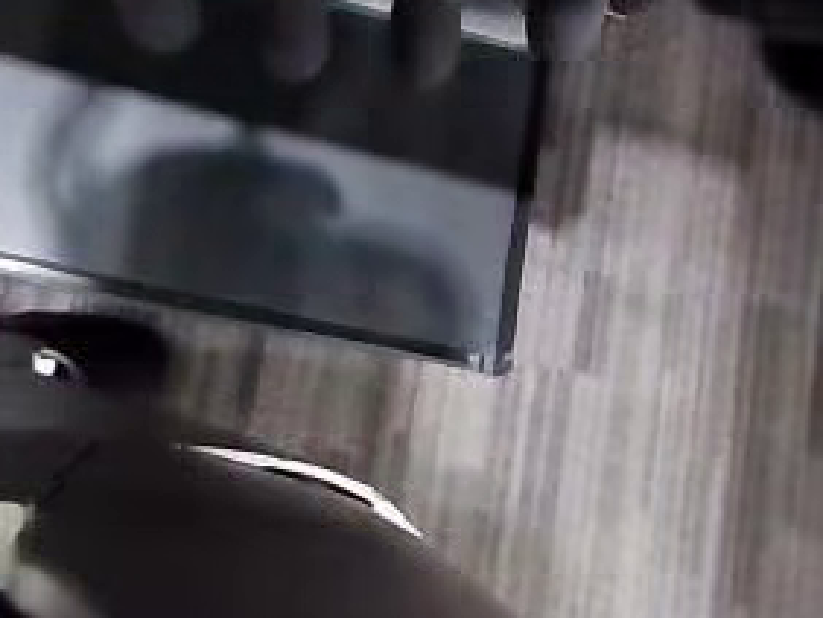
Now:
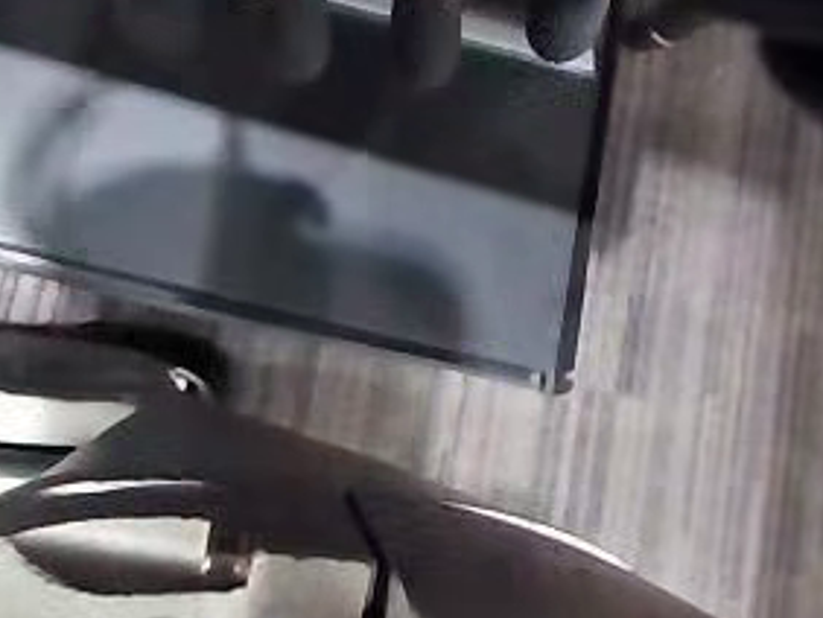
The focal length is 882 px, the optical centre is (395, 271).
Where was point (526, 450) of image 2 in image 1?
[480, 429]
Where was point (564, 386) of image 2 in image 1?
[505, 363]
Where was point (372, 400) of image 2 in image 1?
[321, 383]
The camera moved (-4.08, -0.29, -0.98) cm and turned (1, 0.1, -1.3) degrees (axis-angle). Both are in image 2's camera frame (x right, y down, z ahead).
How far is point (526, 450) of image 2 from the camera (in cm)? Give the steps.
Match in image 1: (480, 429)
Lens distortion: small
Corrected for the turn = (480, 429) rotated by (-1, -0.1, 1.3) degrees = (475, 447)
Disparity in x = 475 - 526 = -51 px
Pixels from centre = 475 - 395 = 80 px
Depth = (focal length * move right - pixels from centre * move ahead) / disparity = (882 * (-4.08) - 80 * (-0.98)) / (-51) = (-3598.56 - (-78.4)) / (-51) = -3520.16 / (-51) = 69.0 cm
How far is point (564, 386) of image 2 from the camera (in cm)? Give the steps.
Match in image 1: (505, 363)
Lens distortion: small
Corrected for the turn = (505, 363) rotated by (-1, -0.1, 1.3) degrees = (501, 381)
Disparity in x = 501 - 564 = -63 px
Pixels from centre = 501 - 395 = 106 px
Depth = (focal length * move right - pixels from centre * move ahead) / disparity = (882 * (-4.08) - 106 * (-0.98)) / (-63) = (-3598.56 - (-103.88)) / (-63) = -3494.68 / (-63) = 55.5 cm
